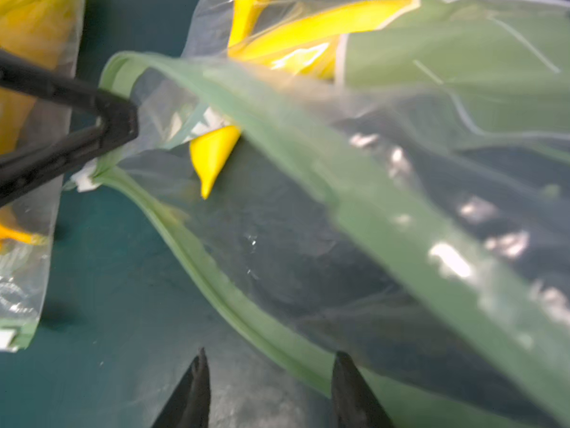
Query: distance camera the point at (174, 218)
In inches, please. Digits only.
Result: 7.3
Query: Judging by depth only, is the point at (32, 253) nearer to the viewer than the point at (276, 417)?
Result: No.
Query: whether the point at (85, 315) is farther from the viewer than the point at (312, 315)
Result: Yes.
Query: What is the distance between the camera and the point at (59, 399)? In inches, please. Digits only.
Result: 6.9
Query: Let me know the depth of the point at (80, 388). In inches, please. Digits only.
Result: 6.9
